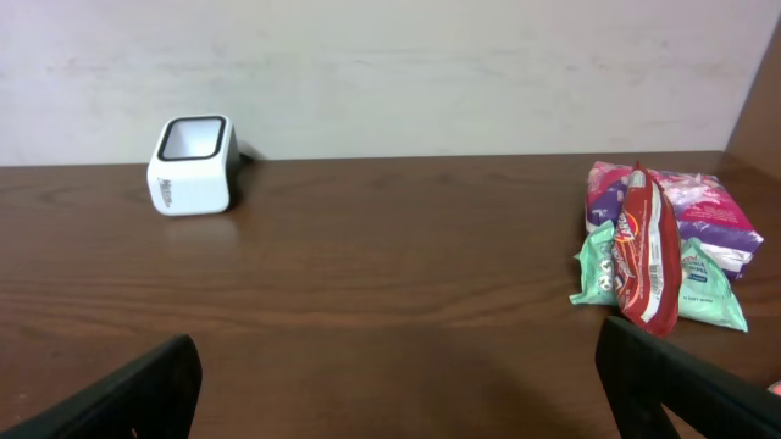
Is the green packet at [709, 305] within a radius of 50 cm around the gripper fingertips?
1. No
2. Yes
2. Yes
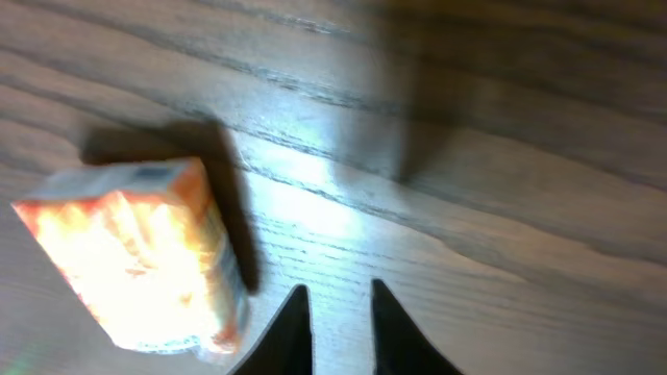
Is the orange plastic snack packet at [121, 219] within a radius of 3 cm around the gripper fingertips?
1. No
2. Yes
1. No
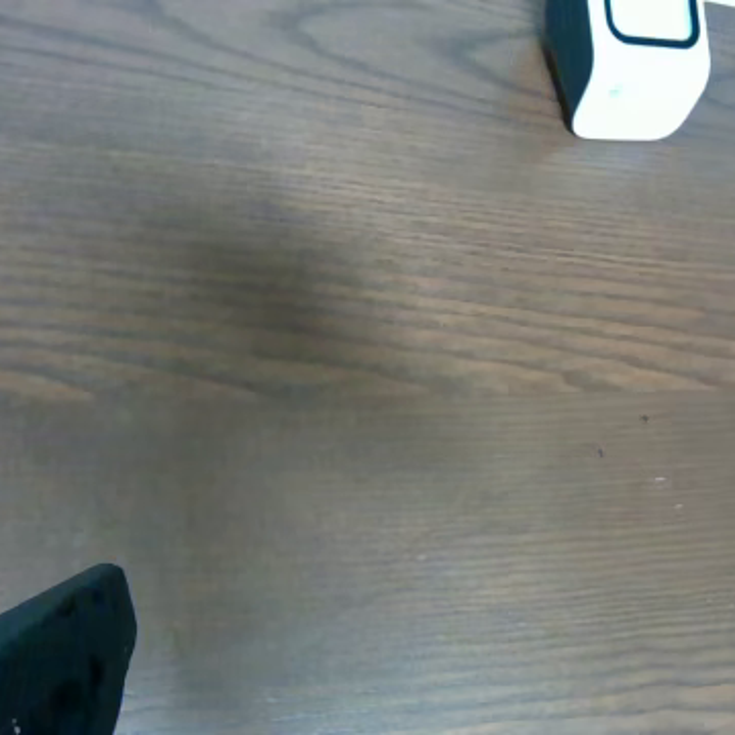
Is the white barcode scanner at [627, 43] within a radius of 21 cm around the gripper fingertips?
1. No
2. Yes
1. No
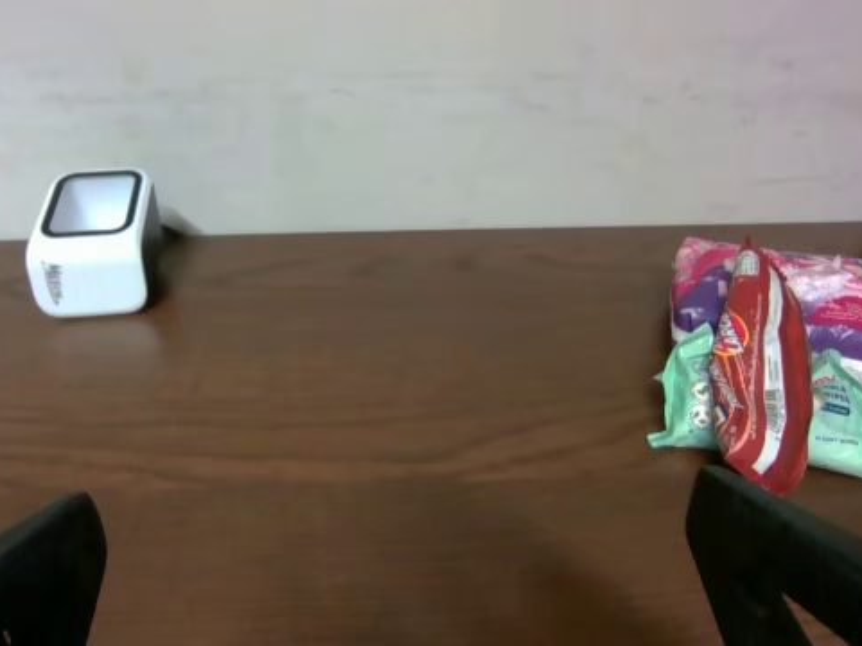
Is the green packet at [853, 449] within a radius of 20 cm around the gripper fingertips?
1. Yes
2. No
2. No
